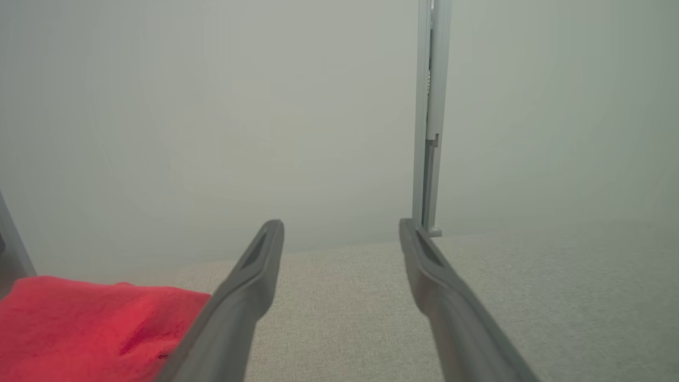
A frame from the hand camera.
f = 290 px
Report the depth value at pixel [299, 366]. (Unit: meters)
0.247 meters
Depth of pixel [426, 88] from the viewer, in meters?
0.682 meters
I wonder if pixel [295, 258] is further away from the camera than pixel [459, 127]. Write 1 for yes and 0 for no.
0
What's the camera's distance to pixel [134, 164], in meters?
0.634 meters
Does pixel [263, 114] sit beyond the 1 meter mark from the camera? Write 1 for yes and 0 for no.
0
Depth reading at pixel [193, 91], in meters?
0.613 meters
